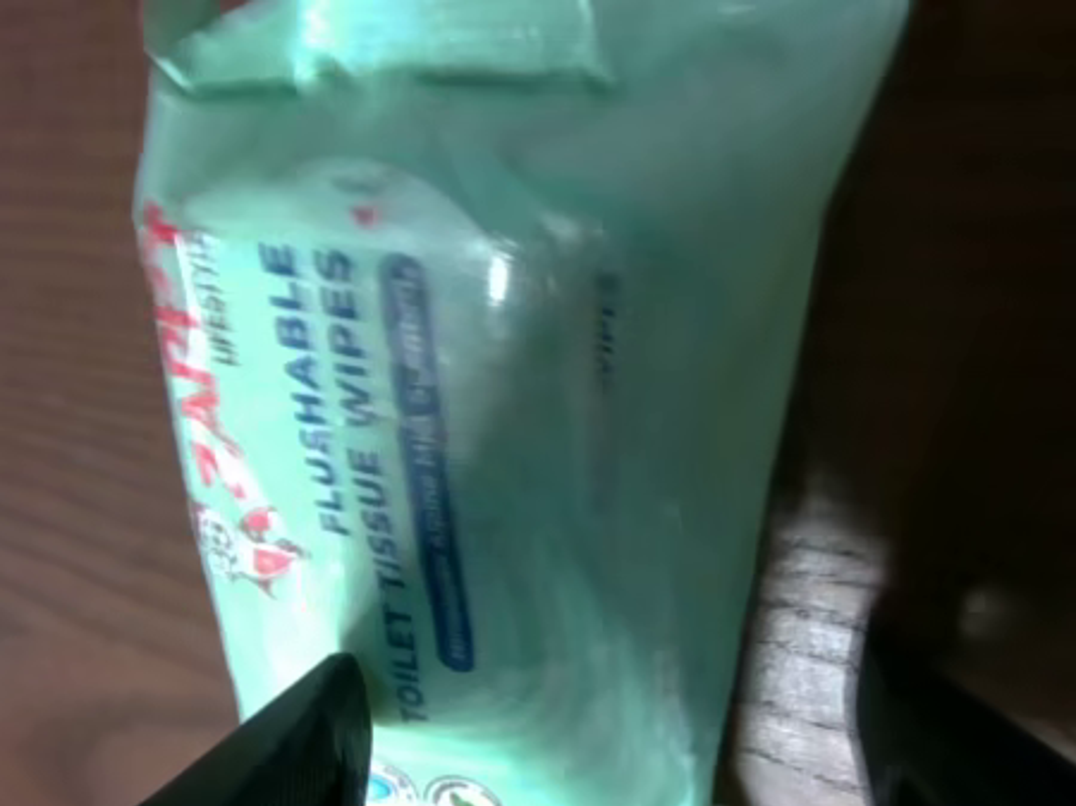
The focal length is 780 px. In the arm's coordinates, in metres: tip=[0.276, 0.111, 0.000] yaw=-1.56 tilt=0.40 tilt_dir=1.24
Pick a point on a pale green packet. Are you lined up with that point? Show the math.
Pale green packet: at (484, 194)
Spot straight below the gripper: (594, 712)
Error right in the picture ~ -0.004 m
Error up in the picture ~ 0.060 m
Picture right, in the arm's axes = (cos(yaw), sin(yaw)) = (cos(-1.56), sin(-1.56)) = (0.011, -1.000)
Picture up, in the arm's axes = (-sin(yaw), cos(yaw)) = (1.000, 0.011)
Move = error right * picture right + error up * picture up = -0.004 * (0.011, -1.000) + 0.060 * (1.000, 0.011) = (0.060, 0.005) m
New position = tip + move = (0.276, 0.111) + (0.060, 0.005) = (0.336, 0.116) m
Distance to move = sqrt(0.060**2 + 0.005**2) = 0.060 m
Lined up (within 0.02 m)? 0.060 >= 0.02, so no
